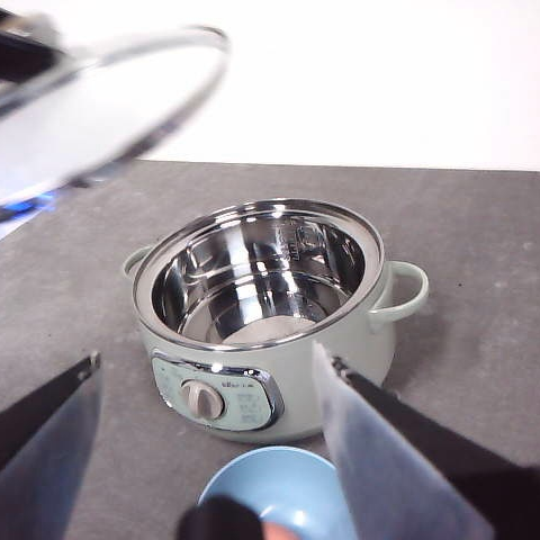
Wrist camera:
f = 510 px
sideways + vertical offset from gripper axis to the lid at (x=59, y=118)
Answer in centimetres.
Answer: left 9 centimetres, up 5 centimetres
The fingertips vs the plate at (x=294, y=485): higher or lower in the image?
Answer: higher
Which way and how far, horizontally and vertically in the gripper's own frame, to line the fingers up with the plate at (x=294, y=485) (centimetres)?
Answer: right 7 centimetres, down 24 centimetres
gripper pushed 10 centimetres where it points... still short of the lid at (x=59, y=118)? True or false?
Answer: true
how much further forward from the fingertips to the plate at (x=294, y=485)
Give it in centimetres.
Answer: 20 centimetres
